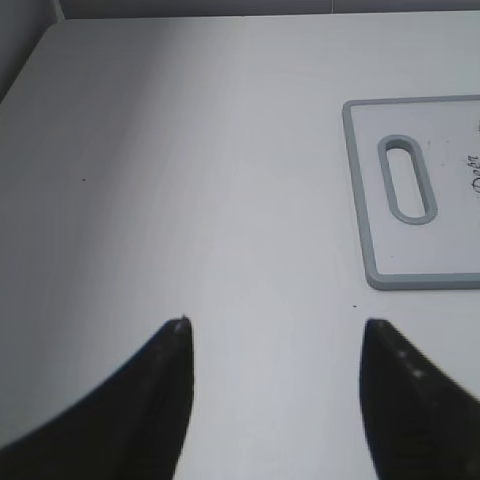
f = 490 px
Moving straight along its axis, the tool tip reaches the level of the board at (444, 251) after 27 cm.
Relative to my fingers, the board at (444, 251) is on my right.
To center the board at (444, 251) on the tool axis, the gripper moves 14 cm to the right and 9 cm down.
